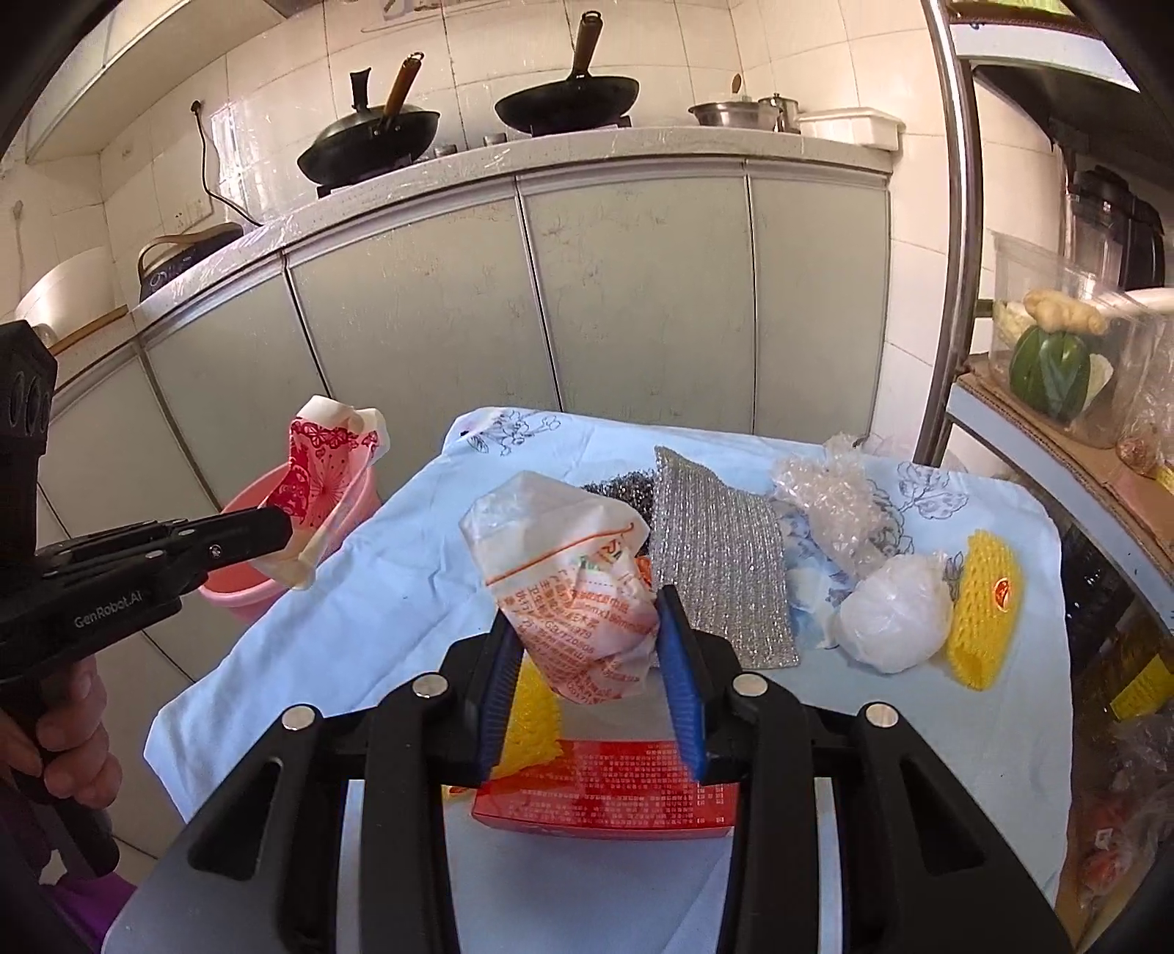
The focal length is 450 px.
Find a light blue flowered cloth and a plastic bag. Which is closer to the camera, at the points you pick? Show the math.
Light blue flowered cloth: pixel (401, 591), depth ≈ 28.0 cm
Plastic bag: pixel (552, 548), depth ≈ 11.1 cm
Compare the depths: 11.1 < 28.0
Closer to the camera: plastic bag
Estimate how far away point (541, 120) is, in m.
0.67
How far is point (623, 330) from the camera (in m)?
0.74
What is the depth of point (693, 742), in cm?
6.9
